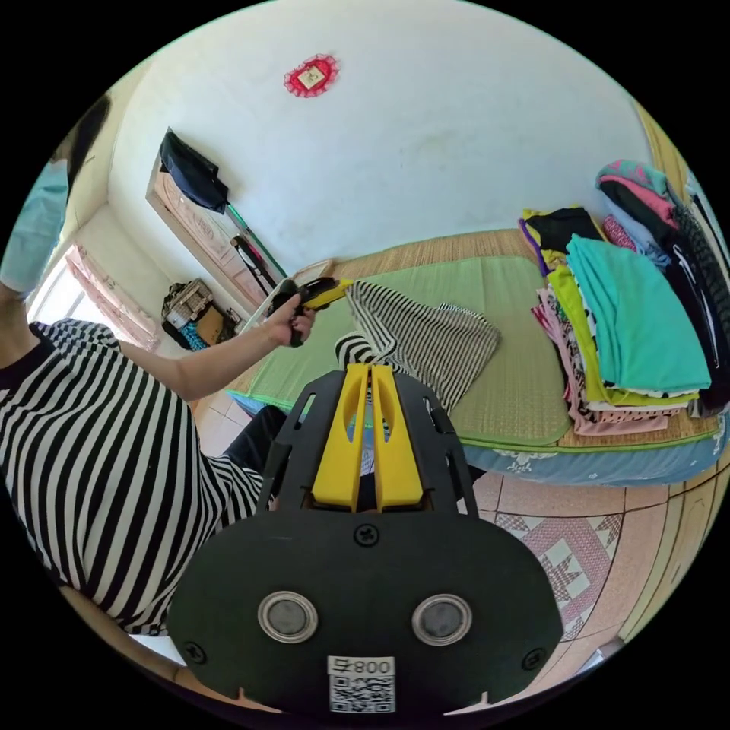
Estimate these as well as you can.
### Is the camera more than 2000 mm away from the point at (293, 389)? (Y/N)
N.

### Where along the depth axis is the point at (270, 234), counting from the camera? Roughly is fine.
1220 mm.

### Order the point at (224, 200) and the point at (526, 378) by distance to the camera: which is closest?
The point at (526, 378).

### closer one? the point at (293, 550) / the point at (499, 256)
The point at (293, 550).

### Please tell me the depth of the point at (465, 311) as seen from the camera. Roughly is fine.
589 mm.

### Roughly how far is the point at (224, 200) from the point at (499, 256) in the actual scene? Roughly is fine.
1657 mm.

